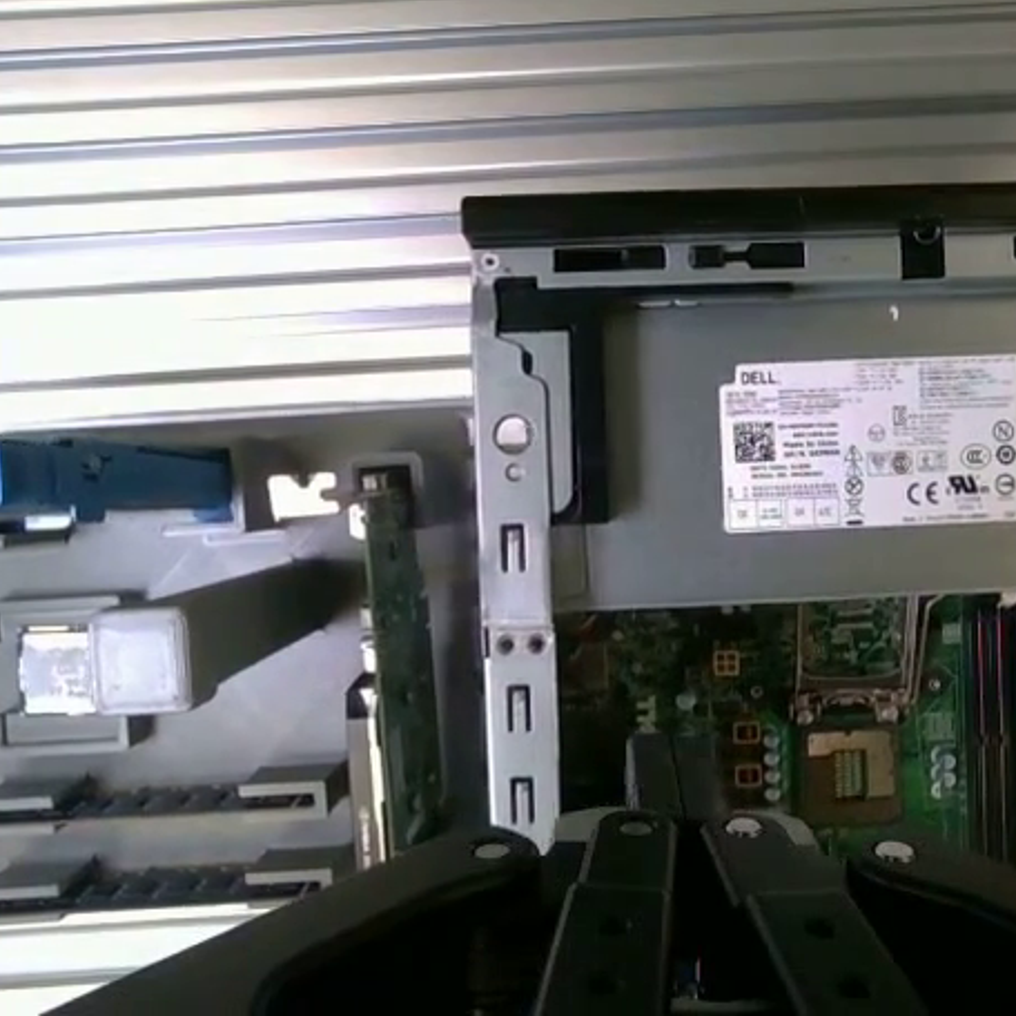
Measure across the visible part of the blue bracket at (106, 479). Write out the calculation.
Physical size: about 2.1 cm
Endpoints: (106, 442), (106, 513)
Size in the image = 513 - 442 = 71 px
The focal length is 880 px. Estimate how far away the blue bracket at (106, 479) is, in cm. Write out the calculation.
Distance = focal length * physical size / size in the image = 880 * 2.1 / 71 = 26.0 cm
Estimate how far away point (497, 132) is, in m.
0.38
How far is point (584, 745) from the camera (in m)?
0.37
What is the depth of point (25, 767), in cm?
37.0
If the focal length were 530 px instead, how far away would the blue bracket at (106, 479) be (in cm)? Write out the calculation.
Distance = focal length * physical size / size in the image = 530 * 2.1 / 71 = 15.7 cm
